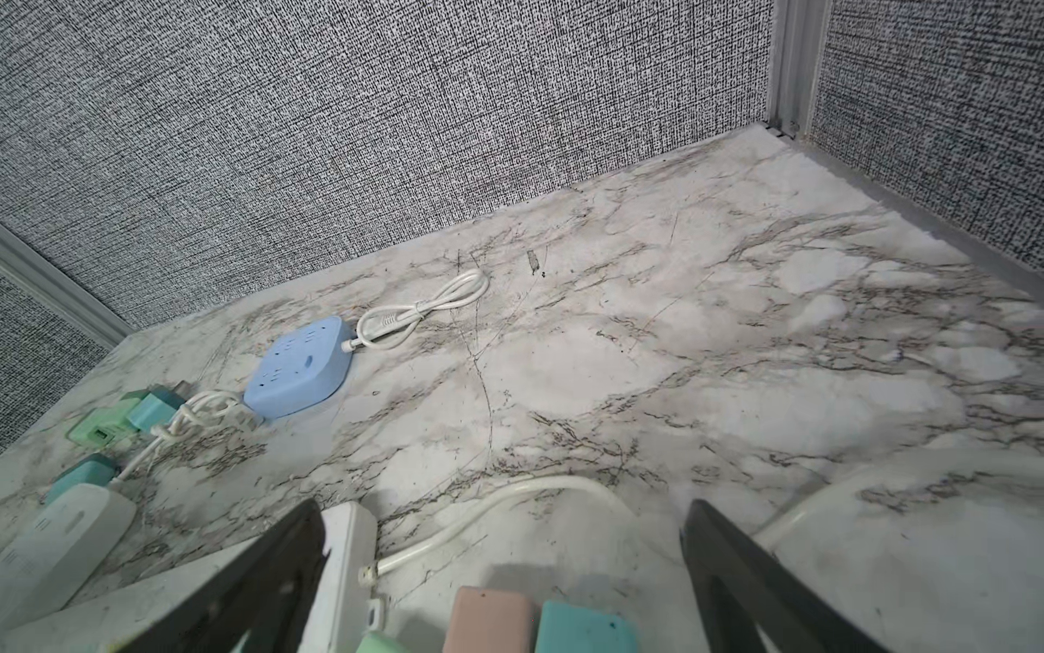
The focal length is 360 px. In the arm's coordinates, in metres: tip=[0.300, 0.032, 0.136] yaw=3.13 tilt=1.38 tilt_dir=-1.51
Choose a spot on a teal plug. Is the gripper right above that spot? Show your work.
Teal plug: pixel (588, 627)
Where the gripper would land: (593, 638)
Offset right in the image ≈ -0.001 m
Offset up in the image ≈ 0.003 m
Image right, in the arm's axes = (cos(yaw), sin(yaw)) = (cos(3.13), sin(3.13)) = (-1.000, 0.012)
Image up, in the arm's axes = (-sin(yaw), cos(yaw)) = (-0.012, -1.000)
Move = offset right × image right + offset up × image up = -0.001 × (-1.000, 0.012) + 0.003 × (-0.012, -1.000) = (0.001, -0.003) m
Goal = tip + move = (0.300, 0.032) + (0.001, -0.003) = (0.301, 0.029) m
Length of the move = √(0.001² + (-0.003)²) = 0.003 m
Lined up (within 0.02 m)? 0.003 < 0.02, so yes
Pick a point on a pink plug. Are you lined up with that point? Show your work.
Pink plug: pixel (491, 619)
Where the gripper would land: (593, 638)
Offset right in the image ≈ -0.046 m
Offset up in the image ≈ 0.009 m
Image right, in the arm's axes = (cos(yaw), sin(yaw)) = (cos(3.13), sin(3.13)) = (-1.000, 0.012)
Image up, in the arm's axes = (-sin(yaw), cos(yaw)) = (-0.012, -1.000)
Move = offset right × image right + offset up × image up = -0.046 × (-1.000, 0.012) + 0.009 × (-0.012, -1.000) = (0.046, -0.010) m
Goal = tip + move = (0.300, 0.032) + (0.046, -0.010) = (0.346, 0.022) m
Length of the move = √(0.046² + (-0.010)²) = 0.047 m
Lined up (within 0.02 m)? 0.047 ≥ 0.02, so no
